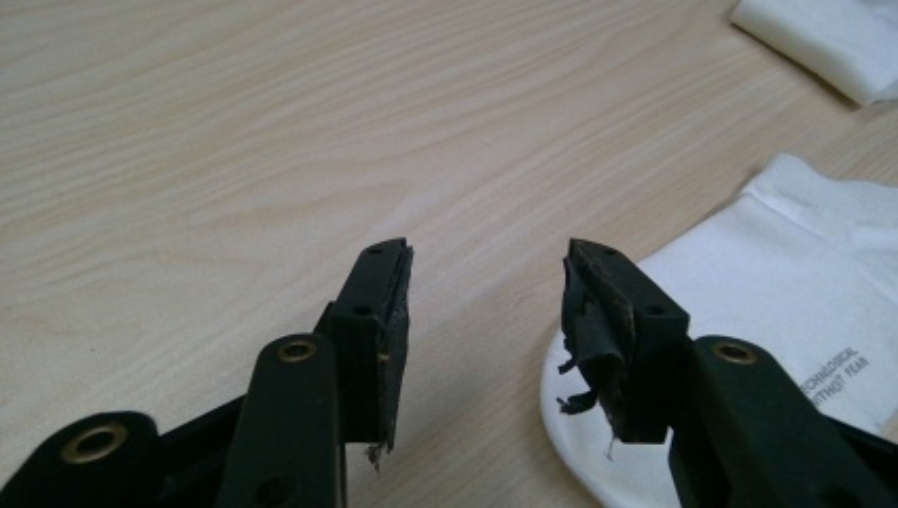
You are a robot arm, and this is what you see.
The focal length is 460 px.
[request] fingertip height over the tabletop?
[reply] 3 centimeters
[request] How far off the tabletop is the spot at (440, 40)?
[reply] 0 centimeters
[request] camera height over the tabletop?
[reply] 13 centimeters
